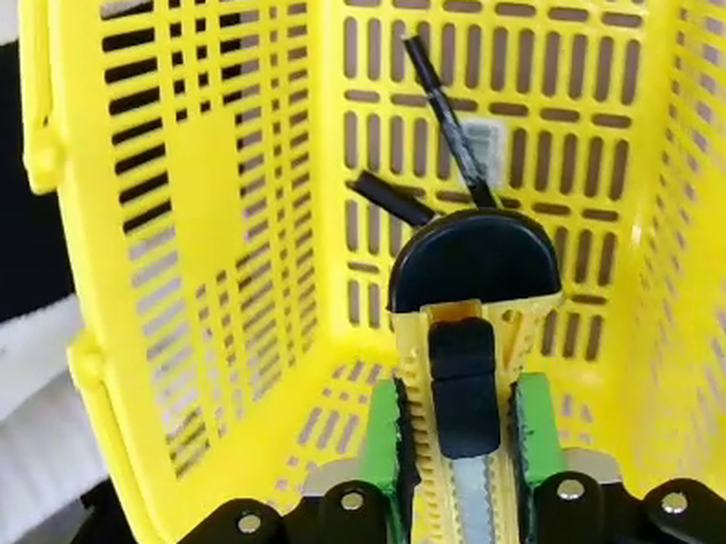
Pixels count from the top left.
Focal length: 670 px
Camera-to-point at (x=505, y=231) range? Measure in cm. Tell me briefly.
=> The point at (x=505, y=231) sits about 12.9 centimeters away.
Quick one: depth of the point at (x=426, y=420)? Measure in cm. Tell me briefly.
=> Around 14.9 centimeters.
Depth reading at the slim black pen at (x=444, y=114)? Measure in cm. Tell me briefly.
=> 34.4 centimeters from the camera.
How far apart are the long yellow utility knife at (x=470, y=358) and the slim black pen at (x=444, y=114) in real space, point to point? Measure in cm. Tell me briefly.
=> 23.5 centimeters or so.
Who's closer to the camera, the point at (x=270, y=239) or the long yellow utility knife at (x=470, y=358)? Tell me briefly.
=> The long yellow utility knife at (x=470, y=358), it seems.
For this image, determine the depth of the point at (x=330, y=435). Measure in cm. Tell me briefly.
=> 37.7 centimeters from the camera.
